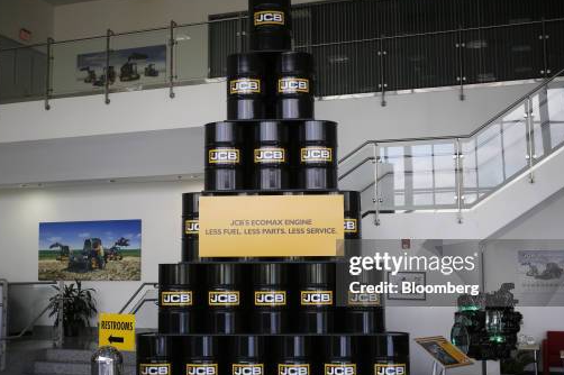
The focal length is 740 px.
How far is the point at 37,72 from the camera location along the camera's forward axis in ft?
39.8

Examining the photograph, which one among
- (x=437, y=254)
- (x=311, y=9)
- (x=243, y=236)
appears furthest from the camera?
(x=311, y=9)

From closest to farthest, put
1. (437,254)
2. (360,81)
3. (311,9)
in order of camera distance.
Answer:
1. (437,254)
2. (360,81)
3. (311,9)

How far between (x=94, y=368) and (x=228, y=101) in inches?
115

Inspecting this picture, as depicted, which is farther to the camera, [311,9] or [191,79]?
[311,9]

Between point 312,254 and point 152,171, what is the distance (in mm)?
6166

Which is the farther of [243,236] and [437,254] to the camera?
[437,254]

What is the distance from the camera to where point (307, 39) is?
46.6ft

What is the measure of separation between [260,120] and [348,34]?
719 cm

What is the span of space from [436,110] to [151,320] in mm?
5264

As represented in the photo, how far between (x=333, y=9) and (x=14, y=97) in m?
6.00

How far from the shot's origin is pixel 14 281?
14462 mm

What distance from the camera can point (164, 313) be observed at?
7099 millimetres

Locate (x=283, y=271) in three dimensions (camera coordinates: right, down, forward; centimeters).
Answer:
(2, 79, 695)

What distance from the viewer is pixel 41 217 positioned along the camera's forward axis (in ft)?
47.6

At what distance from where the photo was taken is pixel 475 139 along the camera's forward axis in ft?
29.5

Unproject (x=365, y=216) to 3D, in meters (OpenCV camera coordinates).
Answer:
(1.05, 0.36, 9.30)

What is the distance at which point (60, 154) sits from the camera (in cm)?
1266

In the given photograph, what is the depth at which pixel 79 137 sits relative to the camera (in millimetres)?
11891

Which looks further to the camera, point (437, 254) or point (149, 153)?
point (149, 153)

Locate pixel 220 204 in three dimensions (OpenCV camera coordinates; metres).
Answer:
(-0.58, 0.16, 6.94)

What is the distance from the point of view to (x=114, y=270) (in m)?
13.9

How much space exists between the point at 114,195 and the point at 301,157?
7651 millimetres
